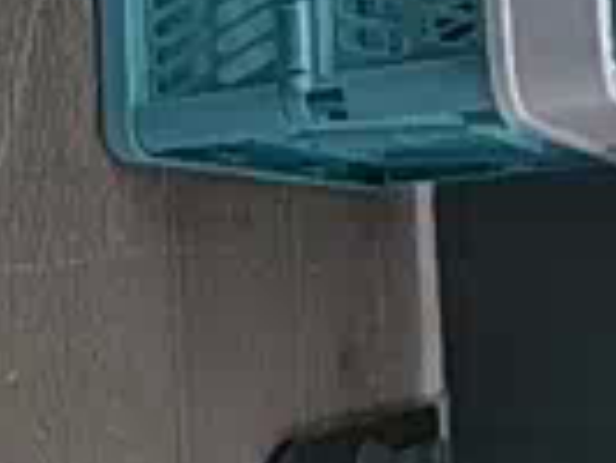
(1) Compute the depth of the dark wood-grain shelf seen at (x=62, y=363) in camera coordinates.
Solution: 28.7 cm
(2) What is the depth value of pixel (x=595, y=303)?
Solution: 49.2 cm
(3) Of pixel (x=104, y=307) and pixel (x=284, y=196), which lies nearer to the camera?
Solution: pixel (x=104, y=307)
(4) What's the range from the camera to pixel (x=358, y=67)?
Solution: 27.7 cm
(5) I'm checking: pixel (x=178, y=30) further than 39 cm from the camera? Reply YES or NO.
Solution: NO
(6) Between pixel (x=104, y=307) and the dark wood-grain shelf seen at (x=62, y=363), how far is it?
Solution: 2.4 cm
